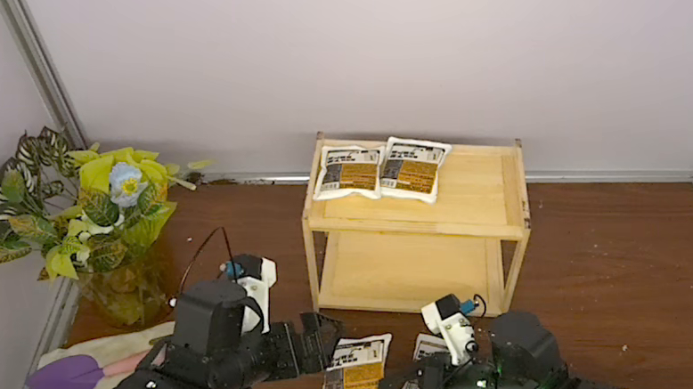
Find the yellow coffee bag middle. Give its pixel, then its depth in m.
(411, 167), 0.930 m
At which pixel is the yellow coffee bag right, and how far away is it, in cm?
(346, 170), 93.6 cm
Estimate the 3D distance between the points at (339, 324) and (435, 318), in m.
0.12
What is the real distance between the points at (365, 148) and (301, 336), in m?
0.36
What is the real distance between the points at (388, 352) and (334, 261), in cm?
27.8
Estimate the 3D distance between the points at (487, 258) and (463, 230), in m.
0.23
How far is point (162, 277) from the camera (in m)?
1.08
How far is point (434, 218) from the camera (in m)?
0.90
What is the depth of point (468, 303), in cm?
80.5
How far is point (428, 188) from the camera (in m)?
0.91
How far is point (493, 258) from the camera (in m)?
1.09
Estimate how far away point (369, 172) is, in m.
0.93
